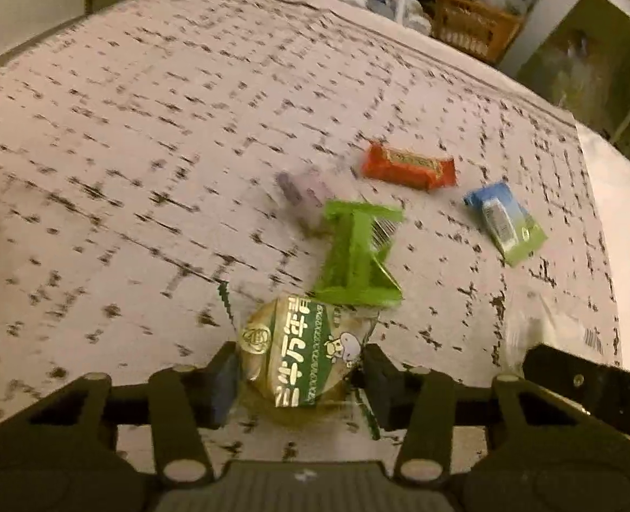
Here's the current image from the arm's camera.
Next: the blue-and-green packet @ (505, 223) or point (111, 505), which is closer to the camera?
Going with point (111, 505).
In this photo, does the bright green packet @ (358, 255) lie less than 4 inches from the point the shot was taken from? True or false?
false
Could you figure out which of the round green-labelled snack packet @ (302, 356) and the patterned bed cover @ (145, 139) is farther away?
The patterned bed cover is further.
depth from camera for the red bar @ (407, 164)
Roughly 27.3 centimeters from the viewpoint.
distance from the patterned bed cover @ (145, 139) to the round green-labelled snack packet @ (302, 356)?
It comes to 20.3 centimeters.
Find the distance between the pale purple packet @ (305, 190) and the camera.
Around 22.9 centimeters.
